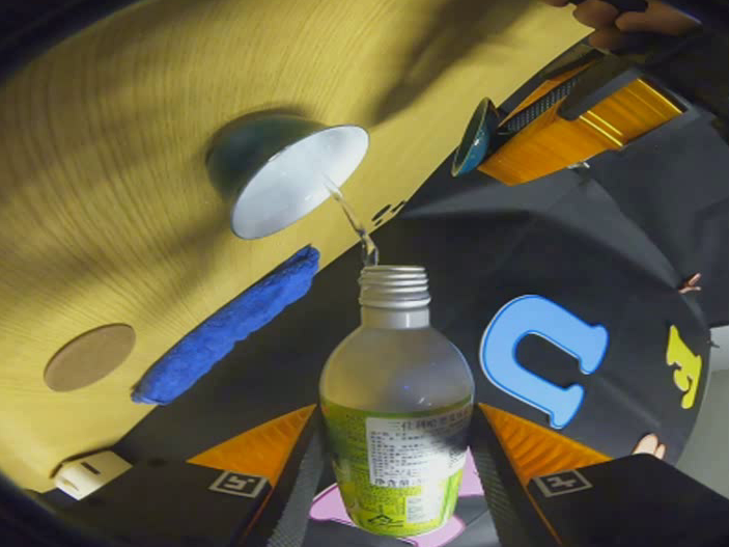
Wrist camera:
more distant: the spot at (x=274, y=305) or the spot at (x=512, y=212)	The spot at (x=512, y=212)
the spot at (x=156, y=316) minus the spot at (x=396, y=433) depth	11.4 centimetres
the spot at (x=156, y=316)–the spot at (x=492, y=302) distance	54.6 centimetres
relative depth the spot at (x=492, y=302) wrt the spot at (x=524, y=458)	50.2 centimetres
